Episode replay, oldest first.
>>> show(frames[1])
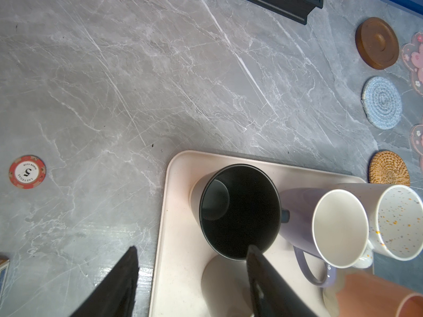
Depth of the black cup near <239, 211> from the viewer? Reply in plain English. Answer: It's roughly 10.0 inches from the lens.
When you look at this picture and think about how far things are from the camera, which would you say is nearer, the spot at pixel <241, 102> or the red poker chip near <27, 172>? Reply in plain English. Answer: The closer one is the red poker chip near <27, 172>.
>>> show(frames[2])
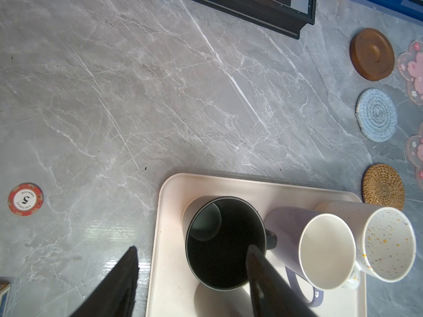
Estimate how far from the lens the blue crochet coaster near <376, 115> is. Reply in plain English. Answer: It's 16.2 inches away.
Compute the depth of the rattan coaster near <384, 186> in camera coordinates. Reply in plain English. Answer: Close to 15.7 inches.
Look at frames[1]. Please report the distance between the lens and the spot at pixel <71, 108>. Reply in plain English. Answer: Depth: 9.1 inches.
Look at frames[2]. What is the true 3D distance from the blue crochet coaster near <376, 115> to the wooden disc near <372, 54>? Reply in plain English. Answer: About 5.1 inches, straight-line.
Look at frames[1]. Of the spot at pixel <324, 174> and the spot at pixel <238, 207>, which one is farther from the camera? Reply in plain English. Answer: I'd go with the spot at pixel <324, 174>.
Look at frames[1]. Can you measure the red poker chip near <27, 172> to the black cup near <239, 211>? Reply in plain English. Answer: Somewhere around 11.2 inches.
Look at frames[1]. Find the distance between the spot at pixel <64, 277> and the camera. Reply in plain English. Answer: Estimated at 8.3 inches.
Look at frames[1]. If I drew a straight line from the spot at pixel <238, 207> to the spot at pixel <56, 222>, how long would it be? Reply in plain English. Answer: ~9.6 inches
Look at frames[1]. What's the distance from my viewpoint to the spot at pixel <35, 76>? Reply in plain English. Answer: 8.6 inches.
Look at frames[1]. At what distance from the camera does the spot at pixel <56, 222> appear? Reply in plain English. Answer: 8.4 inches or so.
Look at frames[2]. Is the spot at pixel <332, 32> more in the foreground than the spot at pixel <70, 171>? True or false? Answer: False.
